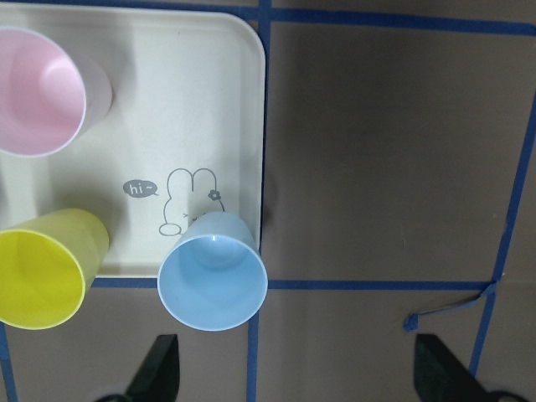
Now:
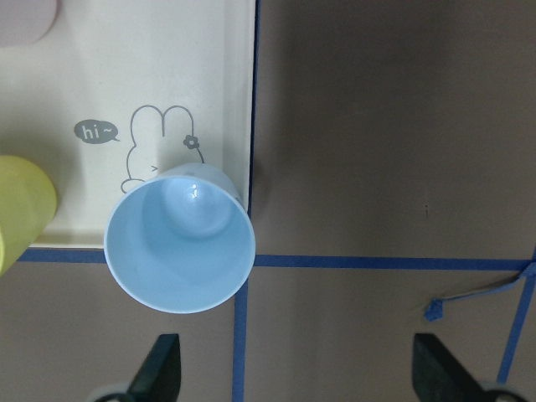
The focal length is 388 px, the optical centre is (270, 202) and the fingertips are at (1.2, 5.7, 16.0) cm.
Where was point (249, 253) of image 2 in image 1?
[262, 284]
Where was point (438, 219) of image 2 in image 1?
[412, 250]
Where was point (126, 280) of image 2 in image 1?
[172, 307]
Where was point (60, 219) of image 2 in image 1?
[111, 255]
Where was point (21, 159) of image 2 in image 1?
[83, 211]
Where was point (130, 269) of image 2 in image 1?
[173, 298]
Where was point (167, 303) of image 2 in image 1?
[201, 323]
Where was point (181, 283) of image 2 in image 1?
[211, 308]
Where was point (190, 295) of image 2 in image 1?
[218, 316]
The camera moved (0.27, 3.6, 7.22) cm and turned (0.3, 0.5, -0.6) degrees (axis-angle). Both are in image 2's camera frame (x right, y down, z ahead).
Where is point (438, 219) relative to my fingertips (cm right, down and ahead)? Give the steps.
In image 1: (412, 250)
Lens distortion: small
With the camera's turn undone = (412, 250) rotated by (-0.3, -0.5, 0.6) degrees = (408, 253)
Shift in y = 253 − 219 = 34 px
Pixels from centre = 253 − 202 = 51 px
Depth = (focal length × move down − pixels from centre × move ahead) ÷ shift = (388 × 3.6 − 51 × 7.22) ÷ 34 = (1396.8 − 368.22) ÷ 34 = 1028.58 ÷ 34 = 30.3 cm
Right of the camera = (x − centre x) × depth ÷ focal length = (438 − 270) × 30.3 ÷ 388 = 13.1 cm
Down from the camera = (y − centre y) × depth ÷ focal length = (219 − 202) × 30.3 ÷ 388 = 1.3 cm
From the fingertips = (right, down, depth) − fingertips = (13.1, 1.3, 30.3) − (1.2, 5.7, 16.0) = (11.9, -4.4, 14.3) cm
If I closed now, would that point be between the fingertips? no
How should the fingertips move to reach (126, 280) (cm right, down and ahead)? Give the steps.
In image 1: (172, 307)
Lens distortion: small
With the camera's turn undone = (172, 307) rotated by (-0.3, -0.5, 0.6) degrees = (167, 308)
Shift in x = 167 − 126 = 41 px
Pixels from centre = 167 − 270 = -103 px
Depth = (focal length × move right − pixels from centre × move ahead) ÷ shift = (388 × 0.27 − (-103) × 7.22) ÷ 41 = (104.76 − (-743.66)) ÷ 41 = 848.42 ÷ 41 = 20.7 cm
Right of the camera = (x − centre x) × depth ÷ focal length = (126 − 270) × 20.7 ÷ 388 = -7.7 cm
Down from the camera = (y − centre y) × depth ÷ focal length = (280 − 202) × 20.7 ÷ 388 = 4.2 cm
From the fingertips = (right, down, depth) − fingertips = (-7.7, 4.2, 20.7) − (1.2, 5.7, 16.0) = (-8.9, -1.5, 4.7) cm
If I closed now, would that point be between the fingertips? no
